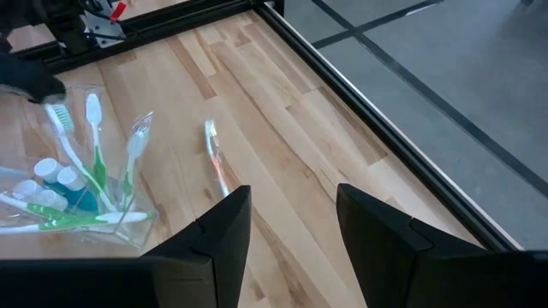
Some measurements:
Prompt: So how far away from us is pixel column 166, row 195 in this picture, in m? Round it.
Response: Somewhere near 0.39 meters.

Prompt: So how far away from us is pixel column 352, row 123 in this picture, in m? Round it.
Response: Somewhere near 0.46 meters.

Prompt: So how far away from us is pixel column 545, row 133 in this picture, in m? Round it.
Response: Somewhere near 1.52 meters.

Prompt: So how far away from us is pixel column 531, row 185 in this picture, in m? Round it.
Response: Somewhere near 1.35 meters.

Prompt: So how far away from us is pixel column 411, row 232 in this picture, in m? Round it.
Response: Somewhere near 0.07 meters.

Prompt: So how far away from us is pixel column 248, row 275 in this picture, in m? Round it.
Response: Somewhere near 0.34 meters.

